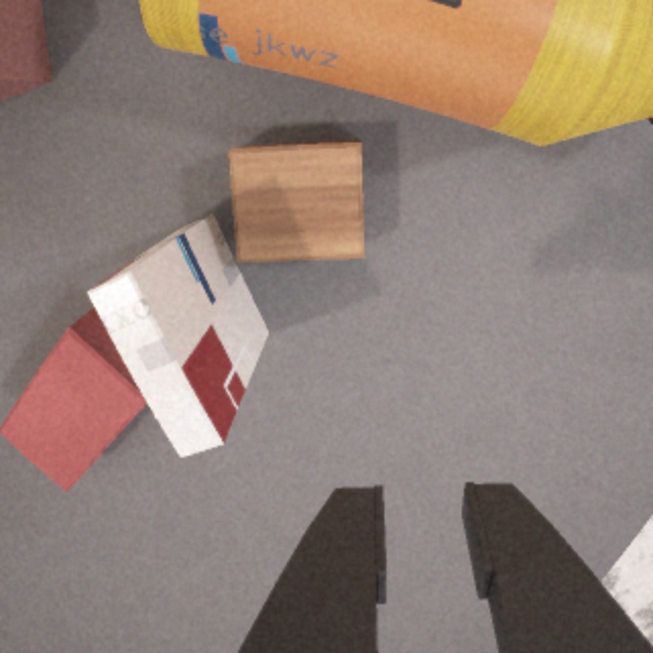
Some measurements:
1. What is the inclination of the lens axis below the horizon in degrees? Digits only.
69
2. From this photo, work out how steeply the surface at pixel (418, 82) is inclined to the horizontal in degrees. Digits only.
59
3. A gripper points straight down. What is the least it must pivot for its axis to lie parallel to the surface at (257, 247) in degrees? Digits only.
89
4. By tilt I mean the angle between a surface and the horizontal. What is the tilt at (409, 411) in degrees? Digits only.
0
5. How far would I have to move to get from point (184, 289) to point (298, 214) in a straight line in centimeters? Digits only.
4
